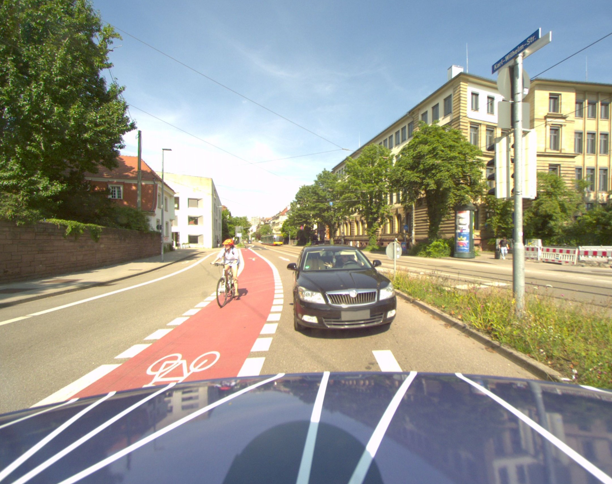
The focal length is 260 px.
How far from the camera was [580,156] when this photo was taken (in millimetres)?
28027

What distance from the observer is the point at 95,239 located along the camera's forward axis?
15.5 meters

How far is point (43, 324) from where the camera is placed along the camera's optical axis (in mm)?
6219

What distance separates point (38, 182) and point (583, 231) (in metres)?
36.5

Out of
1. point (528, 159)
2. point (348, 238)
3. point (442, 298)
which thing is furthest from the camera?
point (348, 238)

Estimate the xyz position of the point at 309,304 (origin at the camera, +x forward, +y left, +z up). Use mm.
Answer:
(3743, -86, -904)

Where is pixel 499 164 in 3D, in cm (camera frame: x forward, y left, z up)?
(408, -331, 132)

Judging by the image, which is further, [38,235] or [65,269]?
[65,269]

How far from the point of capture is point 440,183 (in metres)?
20.6

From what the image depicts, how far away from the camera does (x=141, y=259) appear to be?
2284 cm

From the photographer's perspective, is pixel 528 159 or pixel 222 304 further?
pixel 222 304

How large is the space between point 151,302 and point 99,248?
11.1 meters

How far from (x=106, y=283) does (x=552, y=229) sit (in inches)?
1240

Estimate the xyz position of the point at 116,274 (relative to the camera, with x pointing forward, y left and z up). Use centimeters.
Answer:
(1420, 968, -168)

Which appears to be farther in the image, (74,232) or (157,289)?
(74,232)

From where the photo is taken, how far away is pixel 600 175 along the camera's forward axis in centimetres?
2835

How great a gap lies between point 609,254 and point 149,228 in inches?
1248

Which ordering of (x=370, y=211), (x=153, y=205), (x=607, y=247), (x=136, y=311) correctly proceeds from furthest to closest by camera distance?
(x=370, y=211)
(x=153, y=205)
(x=607, y=247)
(x=136, y=311)

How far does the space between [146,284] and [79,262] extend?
5.50m

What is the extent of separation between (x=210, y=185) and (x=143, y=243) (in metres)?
30.6

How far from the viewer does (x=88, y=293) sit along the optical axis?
10.0 meters

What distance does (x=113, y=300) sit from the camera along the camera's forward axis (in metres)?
8.48

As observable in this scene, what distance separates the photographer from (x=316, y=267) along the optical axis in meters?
6.05
